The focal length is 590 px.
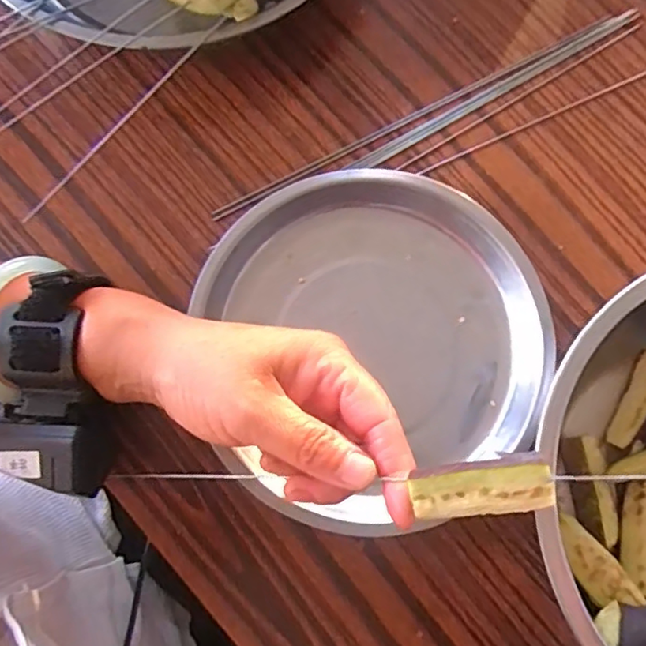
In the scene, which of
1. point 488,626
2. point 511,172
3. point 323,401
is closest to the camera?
point 323,401

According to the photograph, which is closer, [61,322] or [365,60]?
[61,322]

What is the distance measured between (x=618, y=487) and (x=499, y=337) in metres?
0.101

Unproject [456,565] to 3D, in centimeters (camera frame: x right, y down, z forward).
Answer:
(7.0, 12.7, 31.2)

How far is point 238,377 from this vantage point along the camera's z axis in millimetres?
233

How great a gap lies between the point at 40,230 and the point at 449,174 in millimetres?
237

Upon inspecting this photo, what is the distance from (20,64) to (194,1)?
12.7 cm

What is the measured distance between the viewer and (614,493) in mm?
316

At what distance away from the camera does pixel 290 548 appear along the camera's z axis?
311 millimetres

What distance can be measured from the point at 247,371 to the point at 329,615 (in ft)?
0.501

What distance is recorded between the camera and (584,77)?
0.361 metres

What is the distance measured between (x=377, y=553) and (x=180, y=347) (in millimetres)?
157

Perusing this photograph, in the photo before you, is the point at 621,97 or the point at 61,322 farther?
the point at 621,97

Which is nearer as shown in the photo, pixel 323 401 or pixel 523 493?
pixel 523 493

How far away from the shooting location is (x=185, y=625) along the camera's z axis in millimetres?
448

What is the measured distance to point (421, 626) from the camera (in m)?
0.306

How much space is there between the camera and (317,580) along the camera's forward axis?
309mm

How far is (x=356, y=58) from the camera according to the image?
360mm

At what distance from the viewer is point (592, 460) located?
309 mm

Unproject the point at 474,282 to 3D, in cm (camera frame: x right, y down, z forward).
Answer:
(8.4, -2.3, 33.1)

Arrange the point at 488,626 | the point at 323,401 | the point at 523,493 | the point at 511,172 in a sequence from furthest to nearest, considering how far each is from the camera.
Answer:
1. the point at 511,172
2. the point at 488,626
3. the point at 323,401
4. the point at 523,493

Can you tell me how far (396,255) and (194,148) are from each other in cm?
13.3

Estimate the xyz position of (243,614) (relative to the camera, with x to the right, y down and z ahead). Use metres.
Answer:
(-0.041, 0.149, 0.304)
